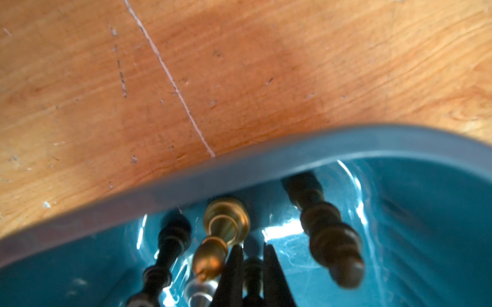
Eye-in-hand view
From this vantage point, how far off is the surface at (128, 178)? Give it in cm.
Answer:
11.1 centimetres
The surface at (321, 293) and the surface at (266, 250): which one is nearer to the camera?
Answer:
the surface at (266, 250)
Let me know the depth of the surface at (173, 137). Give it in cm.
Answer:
10.3 centimetres
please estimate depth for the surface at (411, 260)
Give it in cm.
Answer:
8.8 centimetres
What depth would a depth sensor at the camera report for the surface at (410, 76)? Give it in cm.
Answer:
8.8 centimetres
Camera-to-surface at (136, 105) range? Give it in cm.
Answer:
10.1 centimetres
